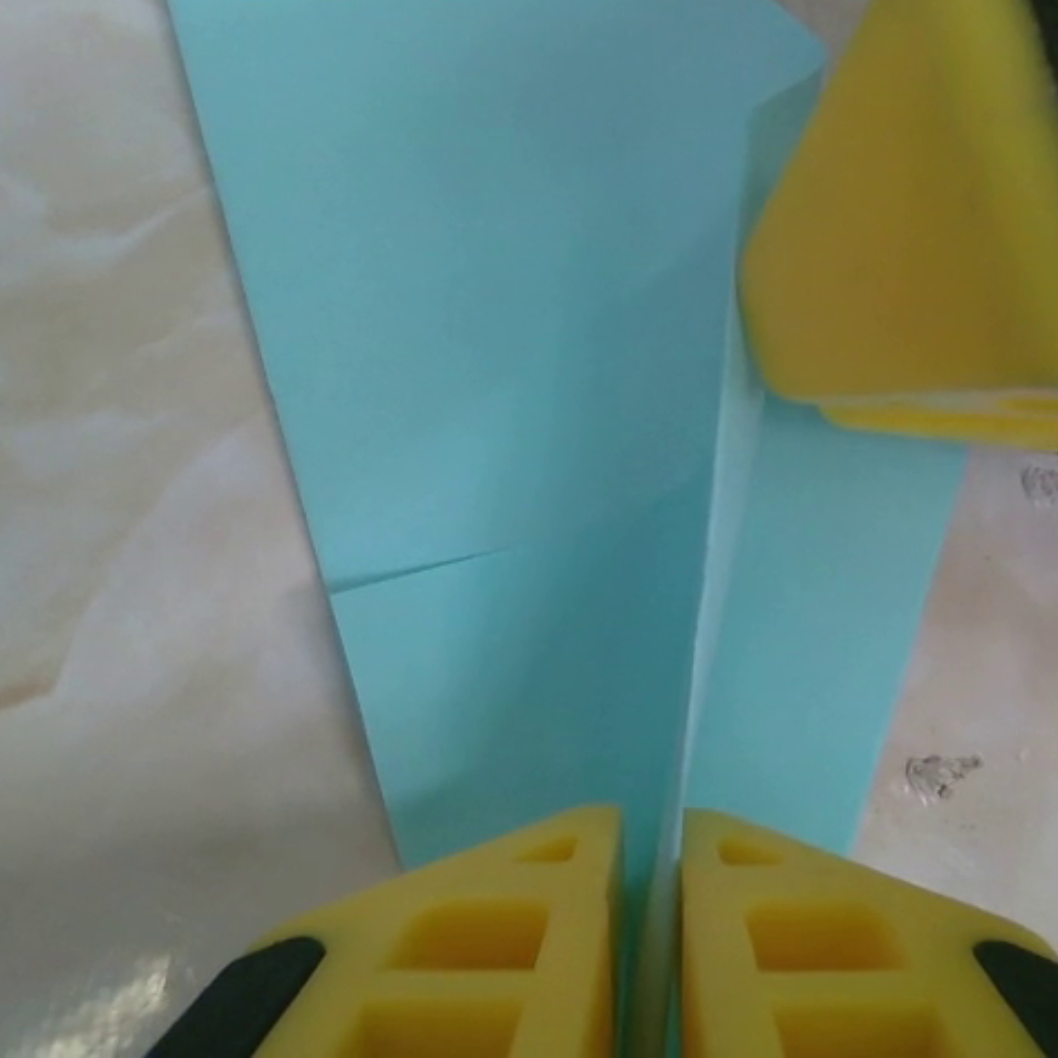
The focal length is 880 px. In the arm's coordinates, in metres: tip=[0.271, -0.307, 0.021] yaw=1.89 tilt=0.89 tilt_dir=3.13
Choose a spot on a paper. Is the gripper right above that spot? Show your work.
Paper: pixel (620, 578)
Where the gripper would land: (630, 851)
Gap right in the image ≈ -0.002 m
Gap up in the image ≈ 0.033 m
Image right, in the arm's axes = (cos(yaw), sin(yaw)) = (cos(1.89), sin(1.89)) = (-0.314, 0.949)
Image up, in the arm's axes = (-sin(yaw), cos(yaw)) = (-0.949, -0.314)
Move = gap right * image right + gap up * image up = -0.002 * (-0.314, 0.949) + 0.033 * (-0.949, -0.314) = (-0.031, -0.012) m
New position = tip + move = (0.271, -0.307) + (-0.031, -0.012) = (0.240, -0.319) m
Distance to move = sqrt((-0.031)^2 + (-0.012)^2) = 0.033 m
Lined up (within 0.02 m)? 0.033 >= 0.02, so no
